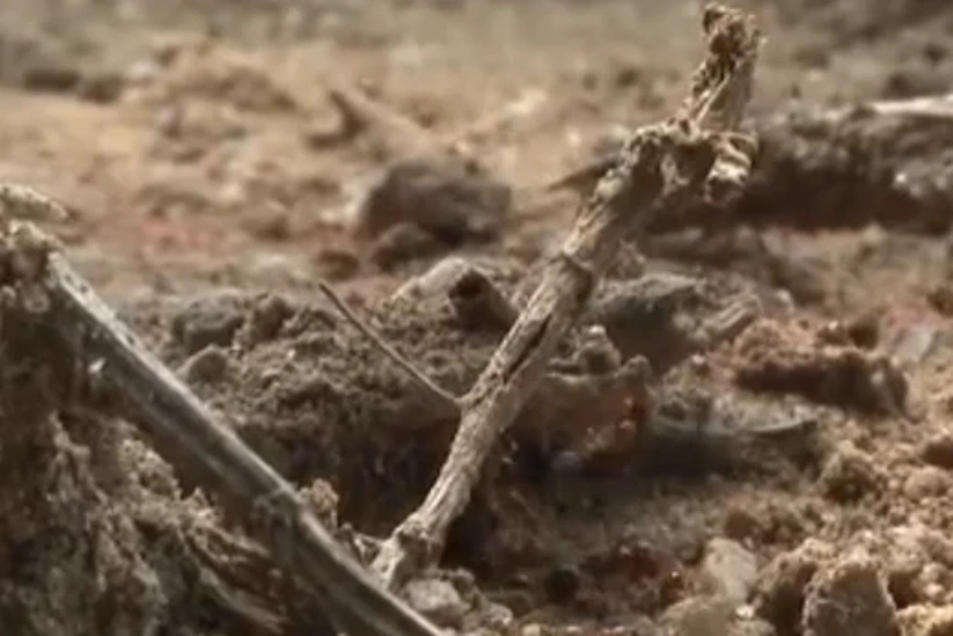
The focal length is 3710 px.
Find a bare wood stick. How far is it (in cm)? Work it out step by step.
Pixel: (396, 358)
Opposite edges: (317, 285), (457, 415)
Size in the image = √((457 - 317)² + (415 - 285)²) = 191 px
Physical size ≈ 2.3 cm
Distance from the camera = focal length × physical size / size in the image = 3710 × 2.3 / 191 = 44.7 cm
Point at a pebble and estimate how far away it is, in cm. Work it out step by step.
Pixel: (209, 321)
Opposite edges: (175, 339), (244, 299)
Size in the image = √((244 - 175)² + (339 - 299)²) = 80 px
Physical size ≈ 1.0 cm
Distance from the camera = focal length × physical size / size in the image = 3710 × 1.0 / 80 = 46.4 cm
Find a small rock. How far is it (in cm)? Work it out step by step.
Pixel: (435, 200)
Opposite edges: (358, 202), (510, 202)
Size in the image = 510 - 358 = 152 px
Physical size ≈ 2.5 cm
Distance from the camera = focal length × physical size / size in the image = 3710 × 2.5 / 152 = 61.0 cm
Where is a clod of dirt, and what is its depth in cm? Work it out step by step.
Pixel: (816, 369)
Opposite edges: (733, 347), (906, 393)
Size in the image = √((906 - 733)² + (393 - 347)²) = 179 px
Physical size ≈ 2.4 cm
Distance from the camera = focal length × physical size / size in the image = 3710 × 2.4 / 179 = 49.7 cm
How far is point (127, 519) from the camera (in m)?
0.399
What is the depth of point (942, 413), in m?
0.499
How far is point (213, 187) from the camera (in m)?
0.676
